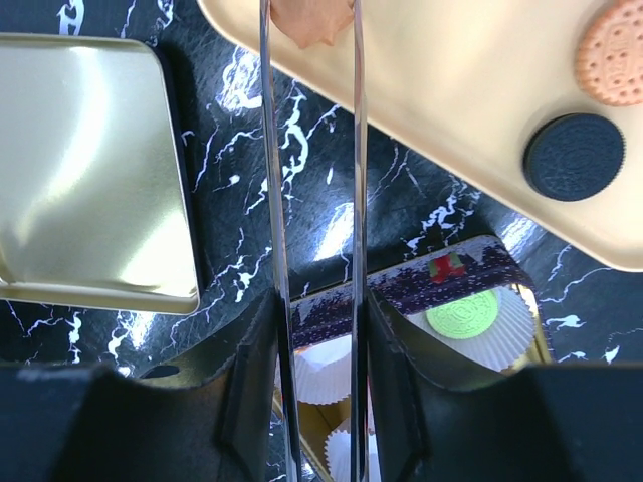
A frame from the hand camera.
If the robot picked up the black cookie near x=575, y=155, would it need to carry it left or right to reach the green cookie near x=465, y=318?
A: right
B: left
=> B: left
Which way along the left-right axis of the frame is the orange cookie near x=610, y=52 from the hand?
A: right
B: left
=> A: right
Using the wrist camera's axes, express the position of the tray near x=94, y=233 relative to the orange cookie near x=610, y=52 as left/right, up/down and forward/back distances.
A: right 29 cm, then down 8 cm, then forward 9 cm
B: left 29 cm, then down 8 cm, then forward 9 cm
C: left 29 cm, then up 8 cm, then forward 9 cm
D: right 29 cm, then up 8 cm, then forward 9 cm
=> B: left 29 cm, then down 8 cm, then forward 9 cm
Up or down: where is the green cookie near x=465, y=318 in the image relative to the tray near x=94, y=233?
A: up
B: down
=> B: down
